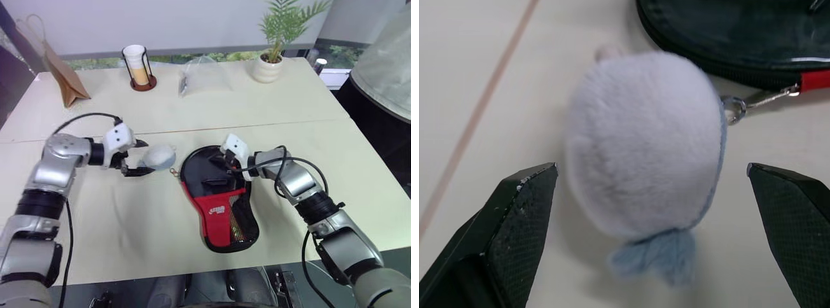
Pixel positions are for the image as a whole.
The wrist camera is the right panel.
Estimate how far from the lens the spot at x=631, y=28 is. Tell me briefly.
Somewhere near 188 mm.
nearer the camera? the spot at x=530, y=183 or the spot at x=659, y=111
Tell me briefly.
The spot at x=530, y=183.
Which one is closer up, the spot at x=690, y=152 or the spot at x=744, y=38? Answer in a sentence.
That would be the spot at x=690, y=152.
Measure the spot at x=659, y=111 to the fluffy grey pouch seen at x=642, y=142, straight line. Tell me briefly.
Close to 13 mm.
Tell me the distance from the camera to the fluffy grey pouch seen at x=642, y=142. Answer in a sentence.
Its depth is about 94 mm.
